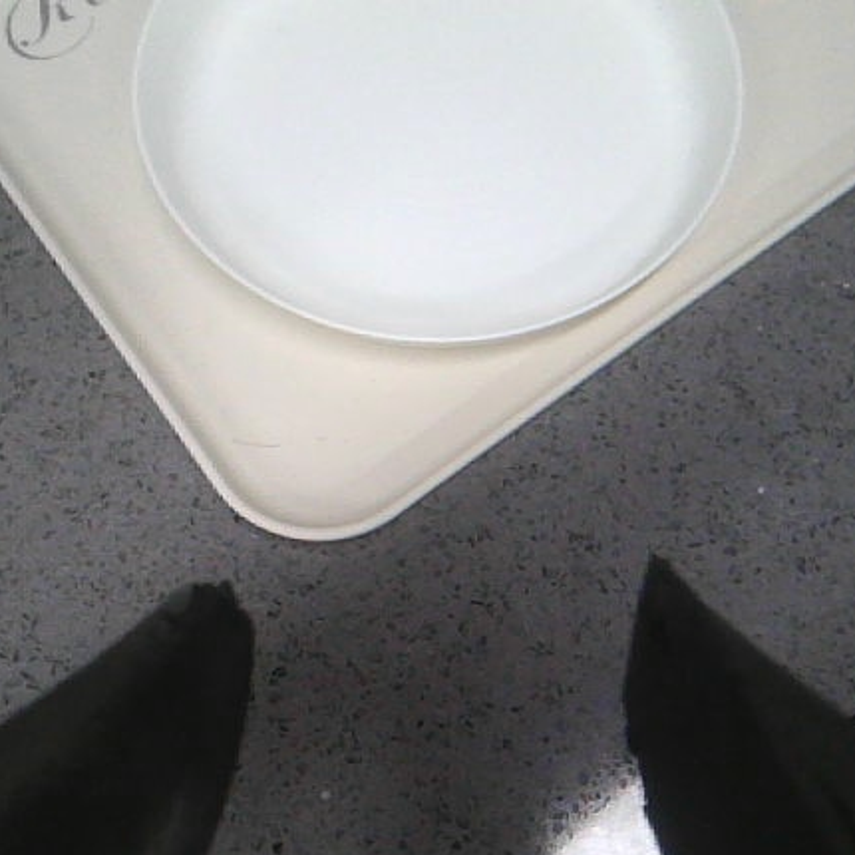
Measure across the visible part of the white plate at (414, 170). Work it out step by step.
True span ≈ 17.1 cm
Edges: (150, 171), (724, 171)
Span in pixels = 724 - 150 = 574 px
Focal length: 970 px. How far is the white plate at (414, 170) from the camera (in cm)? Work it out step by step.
Depth = focal length · true span / span in pixels = 970 · 17.1 / 574 = 28.9 cm
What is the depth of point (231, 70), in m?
0.320
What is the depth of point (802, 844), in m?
0.077
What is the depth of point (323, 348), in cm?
28.7
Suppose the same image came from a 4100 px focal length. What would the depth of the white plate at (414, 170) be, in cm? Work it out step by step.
Depth = focal length · true span / span in pixels = 4100 · 17.1 / 574 = 122.1 cm
